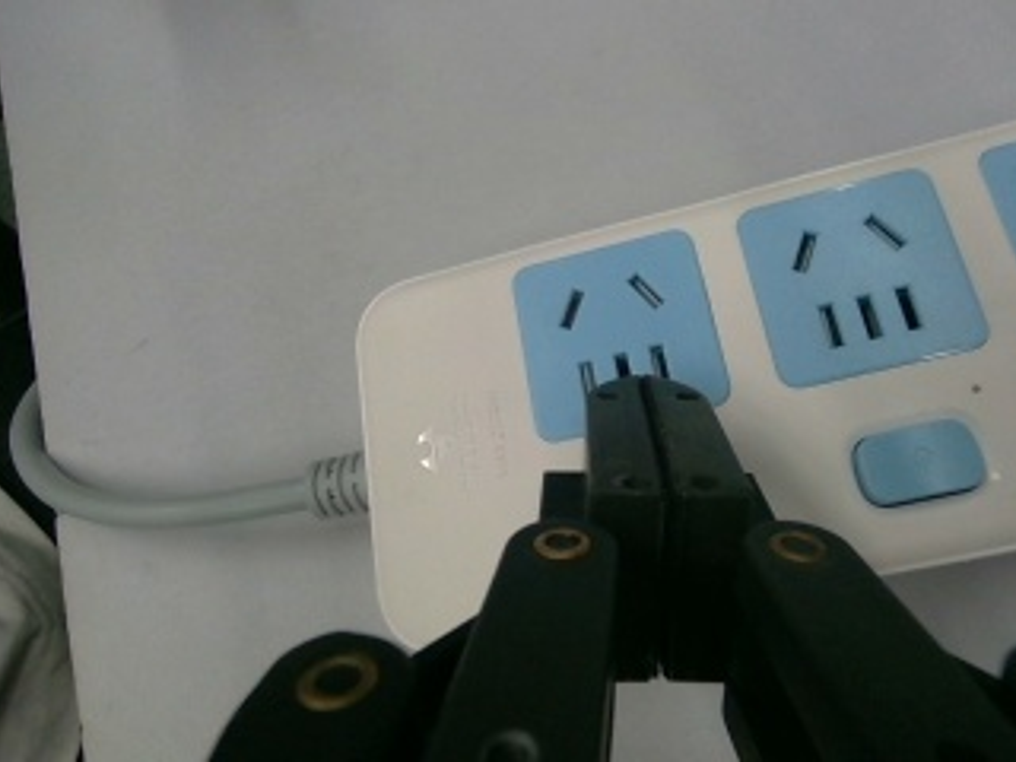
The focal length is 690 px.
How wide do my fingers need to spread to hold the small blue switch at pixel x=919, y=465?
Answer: about 0.012m
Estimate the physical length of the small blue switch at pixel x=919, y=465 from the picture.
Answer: about 0.018m
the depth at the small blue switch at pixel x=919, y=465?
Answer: about 0.107m
